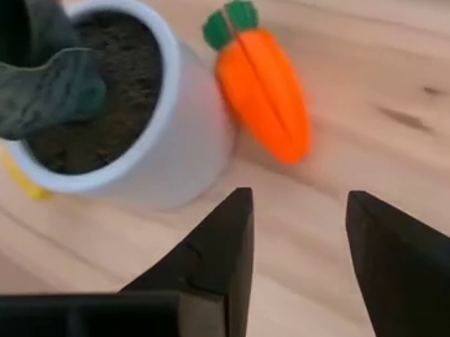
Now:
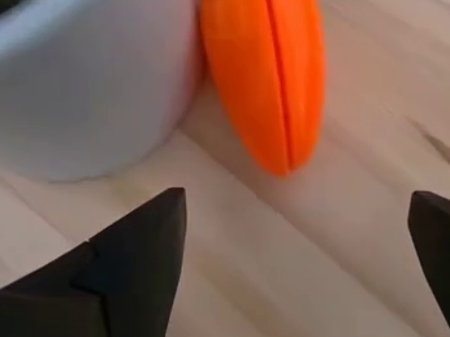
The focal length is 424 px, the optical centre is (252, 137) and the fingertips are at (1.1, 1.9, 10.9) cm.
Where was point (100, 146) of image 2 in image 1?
[194, 179]
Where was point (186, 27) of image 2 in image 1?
[217, 99]
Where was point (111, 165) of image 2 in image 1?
[201, 189]
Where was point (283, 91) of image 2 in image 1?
[280, 119]
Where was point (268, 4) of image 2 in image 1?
[255, 72]
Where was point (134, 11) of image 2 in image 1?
[191, 111]
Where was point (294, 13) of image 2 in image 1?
[272, 72]
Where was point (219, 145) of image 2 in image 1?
[260, 156]
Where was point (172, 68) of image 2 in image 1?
[218, 126]
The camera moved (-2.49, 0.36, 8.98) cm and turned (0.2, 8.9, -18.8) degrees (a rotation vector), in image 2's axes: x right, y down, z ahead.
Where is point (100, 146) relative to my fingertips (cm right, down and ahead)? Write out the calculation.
Same point in image 1: (194, 179)
Lens distortion: small
Without the rotation = (194, 179) rotated by (-0.2, -8.9, 18.8) degrees = (115, 149)
Disparity in x = 115 - 100 = 15 px
Pixels from centre = 115 - 252 = -137 px
Depth = (focal length * move right - pixels from centre * move ahead) / disparity = (424 * (-2.49) - (-137) * 8.98) / 15 = (-1055.76 - (-1230.26)) / 15 = 174.5 / 15 = 11.6 cm
Right of the camera = (x - centre x) * depth / focal length = (100 - 252) * 11.6 / 424 = -4.2 cm
Down from the camera = (y - centre y) * depth / focal length = (146 - 137) * 11.6 / 424 = 0.2 cm
From the fingertips = (right, down, depth) - fingertips = (-4.2, 0.2, 11.6) - (1.1, 1.9, 10.9) = (-5.3, -1.7, 0.7) cm
Is that point where the fingertips would close? no
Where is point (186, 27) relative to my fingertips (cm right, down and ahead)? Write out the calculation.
Same point in image 1: (217, 99)
Lens distortion: small
Without the rotation = (217, 99) rotated by (-0.2, -8.9, 18.8) degrees = (165, 79)
Disparity in y = 79 - 27 = 52 px
Pixels from centre = 79 - 137 = -58 px
Depth = (focal length * move down - pixels from centre * move ahead) / disparity = (424 * 0.36 - (-58) * 8.98) / 52 = (152.64 - (-520.84)) / 52 = 673.48 / 52 = 13.0 cm
Right of the camera = (x - centre x) * depth / focal length = (186 - 252) * 13.0 / 424 = -2.0 cm
Down from the camera = (y - centre y) * depth / focal length = (27 - 137) * 13.0 / 424 = -3.4 cm
From the fingertips = (right, down, depth) - fingertips = (-2.0, -3.4, 13.0) - (1.1, 1.9, 10.9) = (-3.1, -5.3, 2.1) cm
Is that point where the fingertips would close? no
